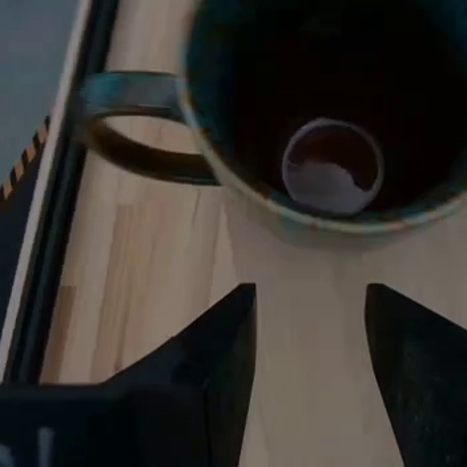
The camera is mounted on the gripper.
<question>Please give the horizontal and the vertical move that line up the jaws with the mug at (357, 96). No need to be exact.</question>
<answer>right: 1 inch, up: 2 inches</answer>
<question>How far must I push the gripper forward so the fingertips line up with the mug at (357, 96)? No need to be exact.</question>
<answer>5 inches</answer>
